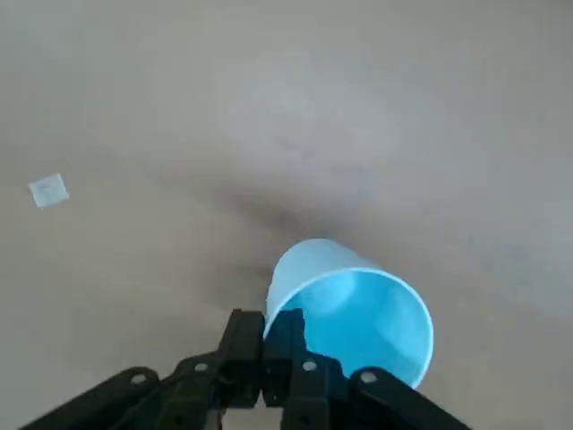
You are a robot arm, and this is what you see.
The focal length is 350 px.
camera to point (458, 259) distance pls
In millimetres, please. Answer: 396 millimetres, roughly.
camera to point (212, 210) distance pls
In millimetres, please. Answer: 394 millimetres, roughly.
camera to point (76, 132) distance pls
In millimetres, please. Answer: 382 millimetres, roughly.
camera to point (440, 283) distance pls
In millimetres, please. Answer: 401 millimetres, roughly.
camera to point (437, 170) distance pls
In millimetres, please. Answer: 378 millimetres, roughly.
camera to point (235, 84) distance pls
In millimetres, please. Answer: 368 millimetres, roughly.
